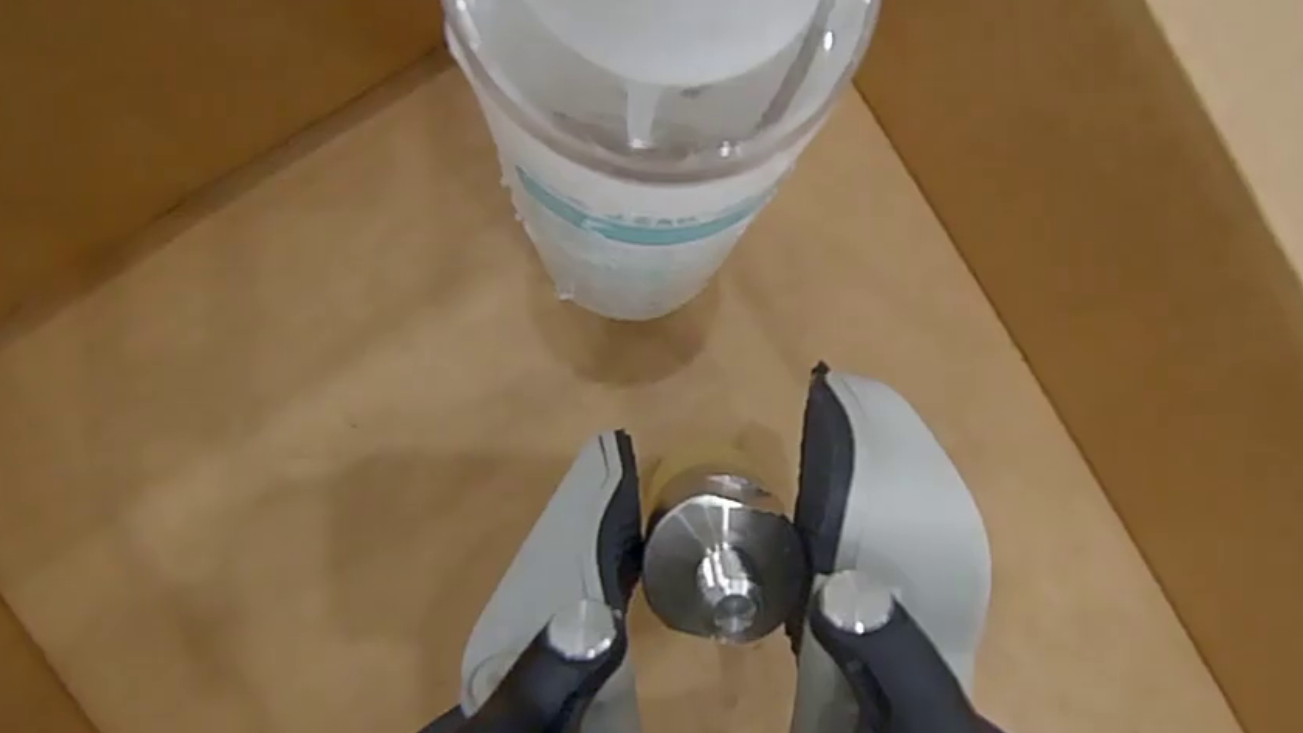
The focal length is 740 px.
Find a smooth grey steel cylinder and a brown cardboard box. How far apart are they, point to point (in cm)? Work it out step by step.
Smooth grey steel cylinder: at (719, 564), depth ≈ 10.4 cm
Brown cardboard box: at (1201, 189), depth ≈ 11.0 cm
Offset in the image plane ≈ 9.2 cm
Depth offset = 11.0 - 10.4 = 0.6 cm
Total distance = √(offset in the image plane² + depth offset²) = √(9.2² + 0.6²) = 9.2 cm
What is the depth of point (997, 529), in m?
0.170
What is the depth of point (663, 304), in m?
0.143
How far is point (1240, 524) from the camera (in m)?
0.142
